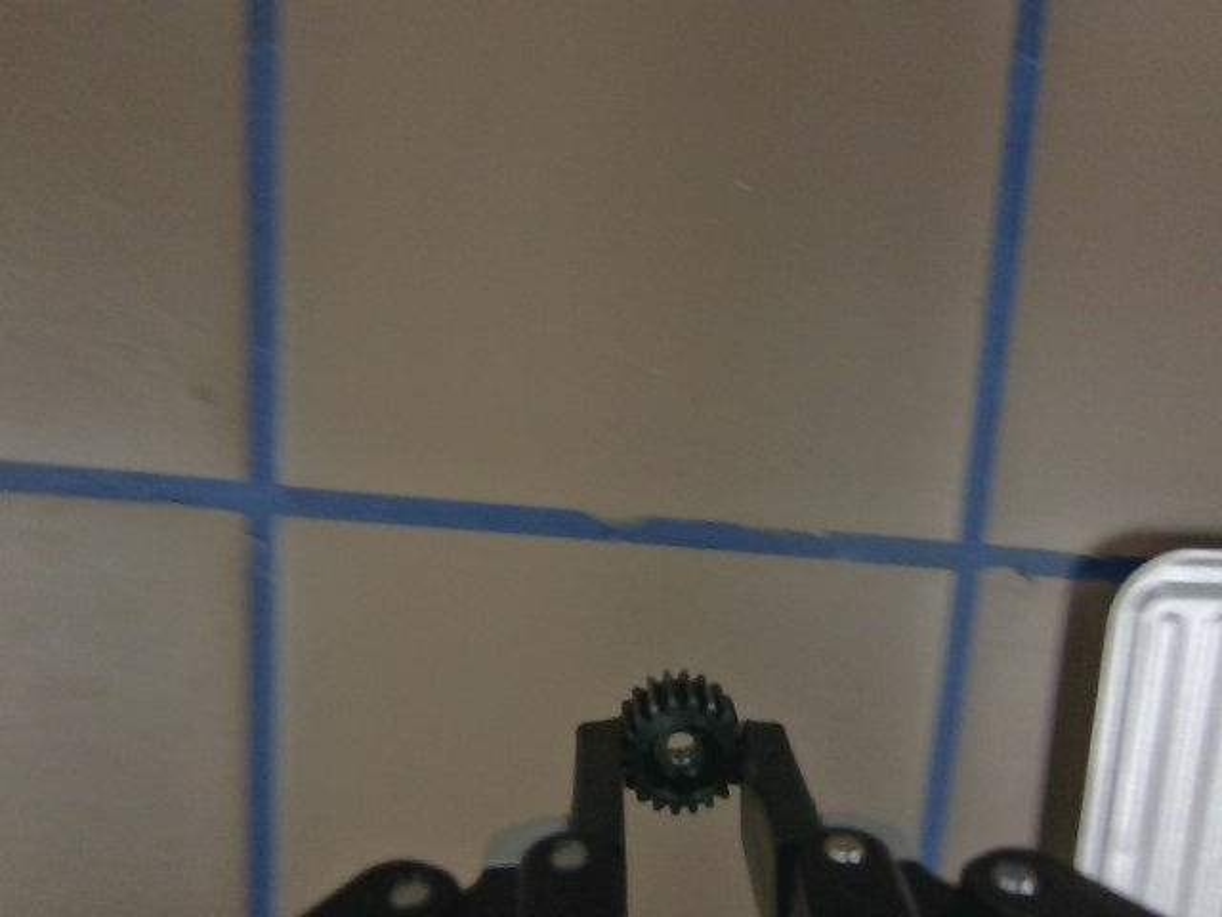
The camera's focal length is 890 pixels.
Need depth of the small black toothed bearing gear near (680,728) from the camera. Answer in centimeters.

About 15.4 cm from the camera.

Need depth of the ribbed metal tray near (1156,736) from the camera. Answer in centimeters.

About 33.2 cm from the camera.

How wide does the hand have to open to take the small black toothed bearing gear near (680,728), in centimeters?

Approximately 2.1 cm.

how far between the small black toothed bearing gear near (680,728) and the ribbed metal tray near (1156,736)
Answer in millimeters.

Around 268 mm, point to point.

